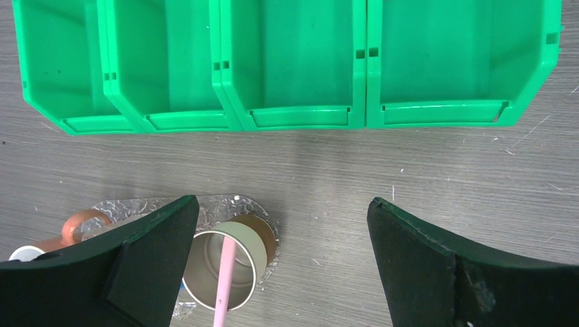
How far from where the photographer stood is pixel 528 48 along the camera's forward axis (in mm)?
205

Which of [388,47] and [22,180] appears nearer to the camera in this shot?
[388,47]

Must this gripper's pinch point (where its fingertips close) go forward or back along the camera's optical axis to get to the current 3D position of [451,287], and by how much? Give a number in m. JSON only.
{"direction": "back", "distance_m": 0.075}

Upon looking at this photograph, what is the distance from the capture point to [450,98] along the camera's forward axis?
0.913 feet

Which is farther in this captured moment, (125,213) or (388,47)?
(125,213)

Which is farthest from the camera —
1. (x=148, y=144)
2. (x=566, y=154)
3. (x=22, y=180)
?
(x=22, y=180)

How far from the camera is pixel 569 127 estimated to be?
0.26 meters

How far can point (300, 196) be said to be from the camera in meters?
0.33

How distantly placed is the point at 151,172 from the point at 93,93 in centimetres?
13.2

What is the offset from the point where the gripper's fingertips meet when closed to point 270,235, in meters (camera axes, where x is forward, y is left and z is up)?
(0.171, 0.013, -0.056)

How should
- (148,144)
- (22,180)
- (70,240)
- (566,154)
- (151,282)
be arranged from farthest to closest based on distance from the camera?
1. (22,180)
2. (148,144)
3. (70,240)
4. (566,154)
5. (151,282)

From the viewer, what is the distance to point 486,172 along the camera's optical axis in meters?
0.28

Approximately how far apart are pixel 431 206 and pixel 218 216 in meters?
0.24

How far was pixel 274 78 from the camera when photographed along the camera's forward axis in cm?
32.1

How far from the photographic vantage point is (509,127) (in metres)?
0.27

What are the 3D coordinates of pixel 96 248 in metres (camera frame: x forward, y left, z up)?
(0.080, 0.052, -0.022)

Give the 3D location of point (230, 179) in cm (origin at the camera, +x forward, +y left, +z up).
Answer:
(35.0, 6.6, -1.4)

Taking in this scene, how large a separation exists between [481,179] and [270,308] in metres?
0.27

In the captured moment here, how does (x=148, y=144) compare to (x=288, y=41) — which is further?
(x=148, y=144)

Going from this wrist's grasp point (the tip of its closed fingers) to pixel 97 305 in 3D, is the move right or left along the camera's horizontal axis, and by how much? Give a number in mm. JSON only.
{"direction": "left", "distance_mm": 43}

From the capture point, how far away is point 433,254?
8.4 centimetres

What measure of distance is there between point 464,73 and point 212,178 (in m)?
0.29

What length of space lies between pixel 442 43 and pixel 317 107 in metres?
0.13

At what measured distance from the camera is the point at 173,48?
350mm

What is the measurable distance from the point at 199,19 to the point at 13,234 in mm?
448

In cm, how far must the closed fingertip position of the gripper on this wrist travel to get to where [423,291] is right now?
7.7

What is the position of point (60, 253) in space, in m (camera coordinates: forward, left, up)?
(0.076, 0.059, -0.023)
